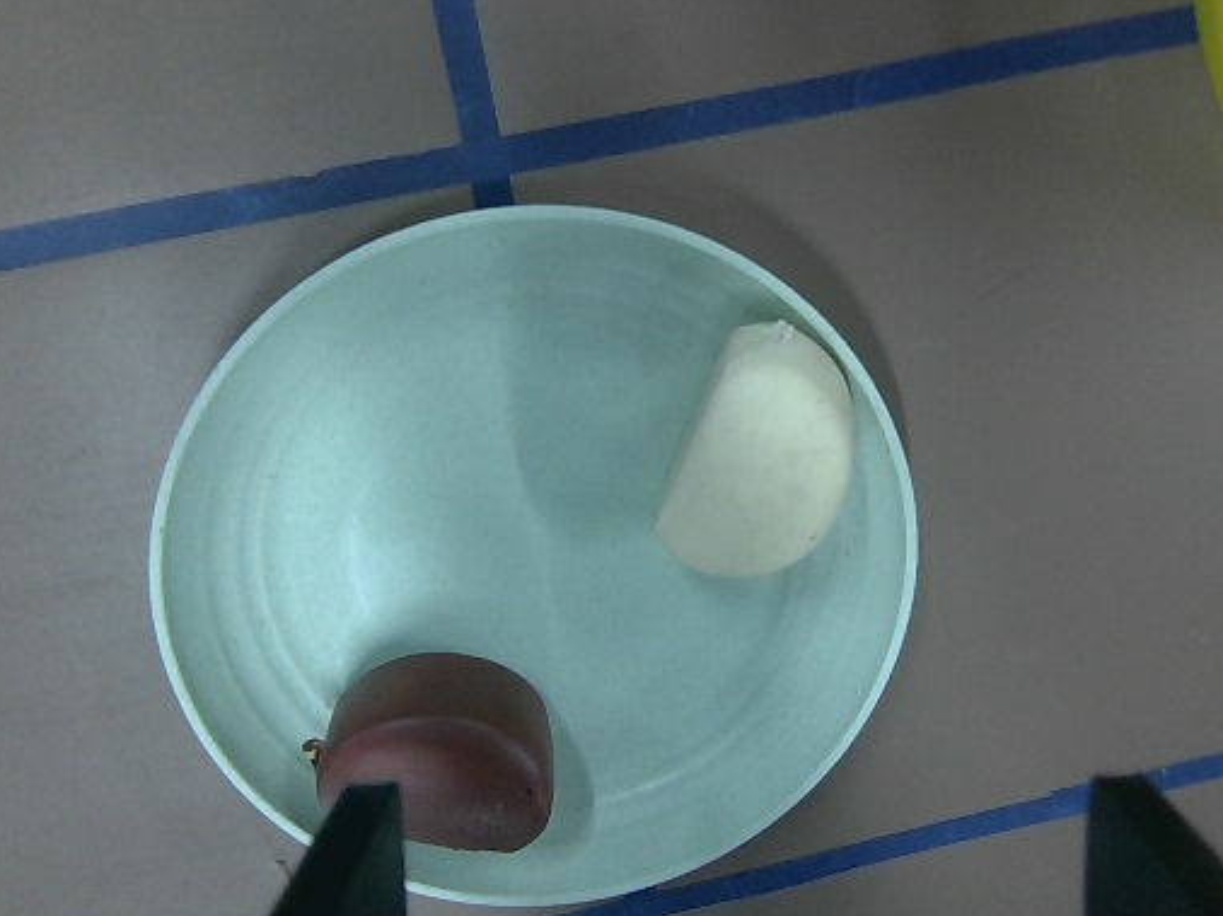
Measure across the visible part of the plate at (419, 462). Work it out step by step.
Real span ≈ 19.7 cm
Edge pixels: (151, 554), (914, 554)
Apparent span = 914 - 151 = 763 px
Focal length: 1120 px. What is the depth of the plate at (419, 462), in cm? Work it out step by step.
Depth = focal length × real span / apparent span = 1120 × 19.7 / 763 = 28.9 cm
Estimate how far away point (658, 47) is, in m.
0.28
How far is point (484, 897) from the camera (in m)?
0.32
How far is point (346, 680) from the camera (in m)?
0.32
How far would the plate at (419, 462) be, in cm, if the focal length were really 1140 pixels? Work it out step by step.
Depth = focal length × real span / apparent span = 1140 × 19.7 / 763 = 29.4 cm
